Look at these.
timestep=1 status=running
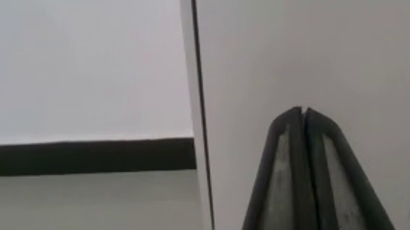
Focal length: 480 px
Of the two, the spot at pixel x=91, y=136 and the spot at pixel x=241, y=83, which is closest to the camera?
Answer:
The spot at pixel x=241, y=83 is nearer.
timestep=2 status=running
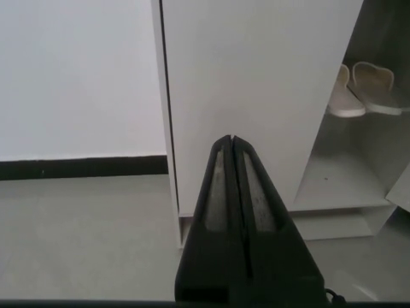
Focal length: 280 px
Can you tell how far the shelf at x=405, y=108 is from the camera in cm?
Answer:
Maybe 51 centimeters.
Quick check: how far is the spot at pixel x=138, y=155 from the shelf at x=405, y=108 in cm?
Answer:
That's roughly 64 centimeters.
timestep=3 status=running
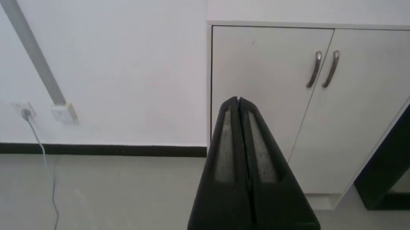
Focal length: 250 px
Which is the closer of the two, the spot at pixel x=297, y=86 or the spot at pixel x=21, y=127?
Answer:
That would be the spot at pixel x=297, y=86.
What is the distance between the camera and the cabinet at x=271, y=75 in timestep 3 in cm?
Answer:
About 54 centimeters from the camera.
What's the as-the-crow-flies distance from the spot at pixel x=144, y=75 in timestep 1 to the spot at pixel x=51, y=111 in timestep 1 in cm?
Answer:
My estimate is 17 centimeters.
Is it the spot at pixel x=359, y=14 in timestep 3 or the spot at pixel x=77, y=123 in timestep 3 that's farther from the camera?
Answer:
I think the spot at pixel x=77, y=123 in timestep 3.
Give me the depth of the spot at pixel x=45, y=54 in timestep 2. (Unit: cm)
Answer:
Maybe 61 centimeters.
